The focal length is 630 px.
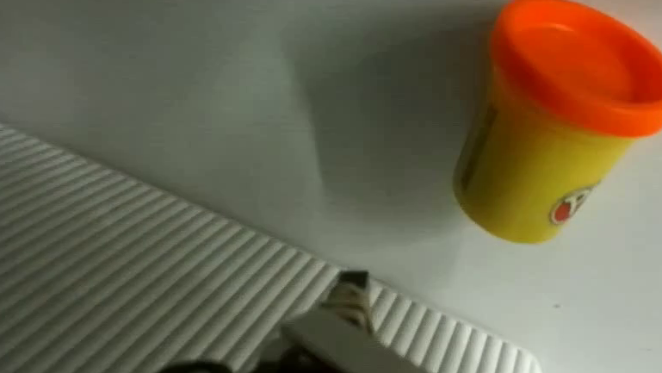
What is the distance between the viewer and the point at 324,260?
26.6cm

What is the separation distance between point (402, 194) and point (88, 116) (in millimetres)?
143

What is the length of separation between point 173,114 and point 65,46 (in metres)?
0.05

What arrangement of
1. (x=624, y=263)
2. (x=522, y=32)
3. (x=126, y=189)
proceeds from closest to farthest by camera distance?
(x=522, y=32)
(x=624, y=263)
(x=126, y=189)

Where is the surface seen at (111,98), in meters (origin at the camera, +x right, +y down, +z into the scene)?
(-0.089, -0.036, 0.277)

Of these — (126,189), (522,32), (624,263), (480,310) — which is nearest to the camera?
(522,32)

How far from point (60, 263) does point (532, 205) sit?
0.555 ft

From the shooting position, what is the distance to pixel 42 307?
22.2 centimetres

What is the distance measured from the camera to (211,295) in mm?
238

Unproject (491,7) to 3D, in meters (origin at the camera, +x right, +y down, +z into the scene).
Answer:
(0.048, -0.054, 0.187)

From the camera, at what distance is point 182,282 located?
9.54 inches

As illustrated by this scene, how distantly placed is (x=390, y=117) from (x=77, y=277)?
12.3 centimetres

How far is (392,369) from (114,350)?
0.451 feet

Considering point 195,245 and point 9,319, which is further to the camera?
point 195,245

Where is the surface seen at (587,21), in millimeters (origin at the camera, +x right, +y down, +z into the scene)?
(70, -45, 166)

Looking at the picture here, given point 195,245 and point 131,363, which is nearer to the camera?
point 131,363

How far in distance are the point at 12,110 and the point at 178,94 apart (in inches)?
3.73

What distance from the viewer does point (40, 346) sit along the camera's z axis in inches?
8.23

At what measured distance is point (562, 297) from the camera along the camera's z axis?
22.6 cm

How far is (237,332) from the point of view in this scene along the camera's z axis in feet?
0.74

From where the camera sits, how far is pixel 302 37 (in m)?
0.22

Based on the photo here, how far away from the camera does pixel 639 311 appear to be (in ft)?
0.70

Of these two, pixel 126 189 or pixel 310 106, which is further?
pixel 126 189
